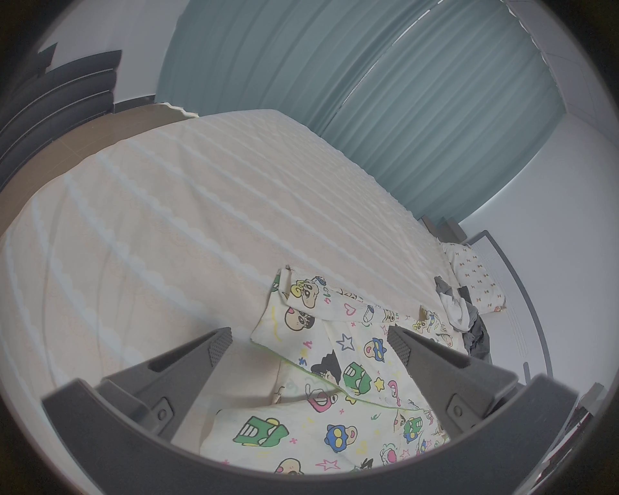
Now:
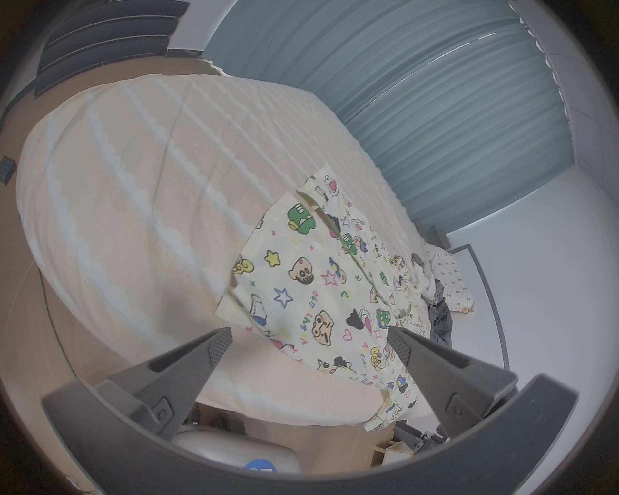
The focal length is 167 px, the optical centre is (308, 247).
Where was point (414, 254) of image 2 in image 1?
[437, 278]
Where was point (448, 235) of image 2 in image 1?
[460, 224]
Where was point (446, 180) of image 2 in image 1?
[447, 167]
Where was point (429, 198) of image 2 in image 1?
[433, 191]
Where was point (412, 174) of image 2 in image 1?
[409, 170]
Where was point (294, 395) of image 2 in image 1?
out of view
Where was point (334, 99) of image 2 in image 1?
[302, 109]
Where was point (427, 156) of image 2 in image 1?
[421, 146]
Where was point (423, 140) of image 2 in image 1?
[413, 130]
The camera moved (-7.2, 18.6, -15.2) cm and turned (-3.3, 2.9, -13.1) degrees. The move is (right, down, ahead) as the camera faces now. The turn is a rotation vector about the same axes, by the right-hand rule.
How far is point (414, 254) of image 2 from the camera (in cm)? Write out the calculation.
Same point in image 1: (437, 278)
Lens distortion: too large to triangulate
Depth by eye ≈ 78.9 cm
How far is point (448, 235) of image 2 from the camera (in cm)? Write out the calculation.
Same point in image 1: (460, 224)
Lens distortion: too large to triangulate
Depth by eye ≈ 165.0 cm
